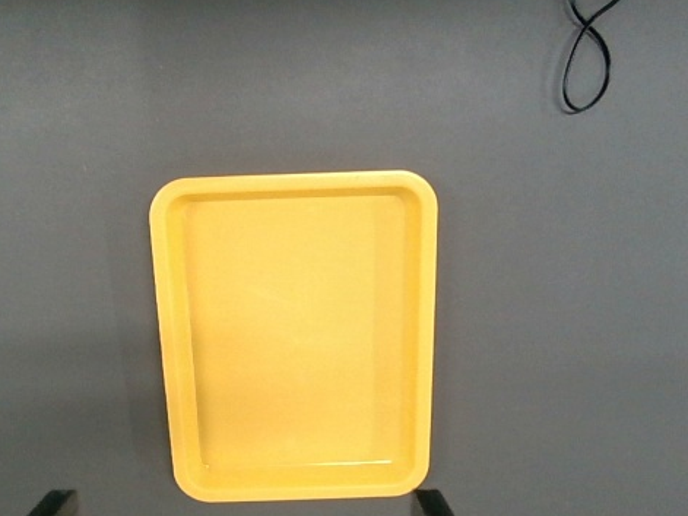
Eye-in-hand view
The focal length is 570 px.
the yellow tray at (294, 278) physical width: 265 mm
